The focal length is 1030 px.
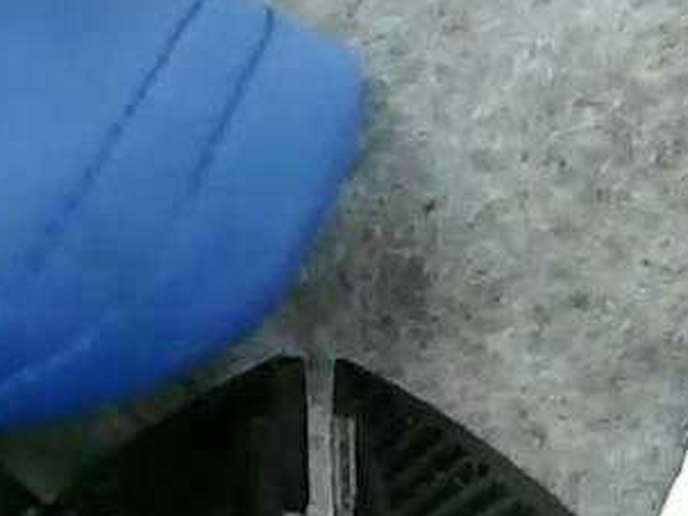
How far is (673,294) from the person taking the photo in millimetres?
129

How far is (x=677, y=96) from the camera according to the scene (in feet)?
0.407

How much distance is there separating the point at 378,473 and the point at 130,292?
0.042 metres

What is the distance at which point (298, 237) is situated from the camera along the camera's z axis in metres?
0.087

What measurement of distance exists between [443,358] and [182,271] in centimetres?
5.7

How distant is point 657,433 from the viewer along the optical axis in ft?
0.436

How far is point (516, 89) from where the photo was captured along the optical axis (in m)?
0.124

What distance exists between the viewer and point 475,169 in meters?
0.126

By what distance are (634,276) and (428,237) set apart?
0.026 metres

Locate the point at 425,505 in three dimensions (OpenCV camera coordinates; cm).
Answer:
(0.8, 2.5, 10.4)

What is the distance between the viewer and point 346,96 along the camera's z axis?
10.0 centimetres

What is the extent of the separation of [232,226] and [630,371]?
68mm

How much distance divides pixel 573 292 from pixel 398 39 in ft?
0.125

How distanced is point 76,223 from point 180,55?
2.1cm

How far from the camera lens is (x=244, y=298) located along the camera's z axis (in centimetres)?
8.4

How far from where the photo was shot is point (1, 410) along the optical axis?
0.257 ft

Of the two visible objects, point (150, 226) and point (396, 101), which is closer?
point (150, 226)

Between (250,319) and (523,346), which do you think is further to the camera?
(523,346)

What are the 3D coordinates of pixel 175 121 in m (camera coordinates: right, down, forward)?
(-0.014, -0.011, 0.083)

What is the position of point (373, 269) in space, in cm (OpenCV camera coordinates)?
(0.4, 0.1, 12.8)

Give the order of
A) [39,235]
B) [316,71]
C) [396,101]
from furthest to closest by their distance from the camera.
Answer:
[396,101]
[316,71]
[39,235]

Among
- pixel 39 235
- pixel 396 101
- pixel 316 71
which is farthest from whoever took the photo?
pixel 396 101
